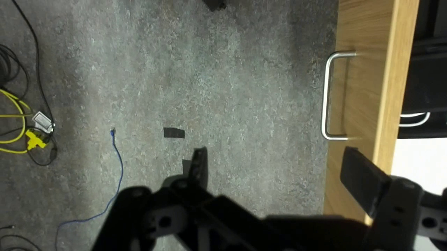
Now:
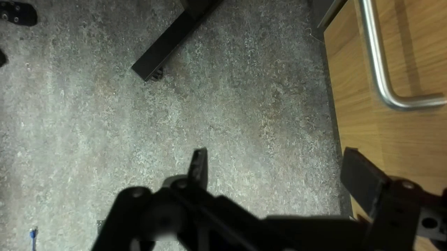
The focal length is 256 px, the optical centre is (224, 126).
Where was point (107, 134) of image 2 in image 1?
[171, 57]
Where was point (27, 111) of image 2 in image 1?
[95, 28]
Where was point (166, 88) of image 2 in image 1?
[227, 18]
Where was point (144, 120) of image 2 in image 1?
[205, 47]
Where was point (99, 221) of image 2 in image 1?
[165, 128]
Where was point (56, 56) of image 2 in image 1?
out of view
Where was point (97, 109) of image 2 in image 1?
[162, 33]
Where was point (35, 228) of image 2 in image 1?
[113, 129]
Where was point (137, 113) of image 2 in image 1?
[199, 39]
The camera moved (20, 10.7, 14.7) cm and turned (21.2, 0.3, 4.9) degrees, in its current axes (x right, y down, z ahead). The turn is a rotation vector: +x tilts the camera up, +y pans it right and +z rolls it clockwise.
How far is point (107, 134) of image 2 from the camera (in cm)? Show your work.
Same point in image 1: (171, 57)
Lens distortion: small
Corrected for the turn = (171, 57) rotated by (-21.2, -0.3, -4.9) degrees = (169, 158)
Parallax in x = 169 − 107 = 62 px
Pixels from centre = 169 − 224 = -55 px
Depth = (focal length × move right − pixels from centre × move ahead) / parallax = (256 × 20 − (-55) × 14.7) / 62 = (5120 − (-808.5)) / 62 = 5928.5 / 62 = 95.6 cm
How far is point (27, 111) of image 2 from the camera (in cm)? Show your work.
Same point in image 1: (95, 28)
Lens distortion: small
Corrected for the turn = (95, 28) rotated by (-21.2, -0.3, -4.9) degrees = (97, 137)
Parallax in x = 97 − 27 = 70 px
Pixels from centre = 97 − 224 = -127 px
Depth = (focal length × move right − pixels from centre × move ahead) / parallax = (256 × 20 − (-127) × 14.7) / 70 = (5120 − (-1866.9)) / 70 = 6986.9 / 70 = 99.8 cm
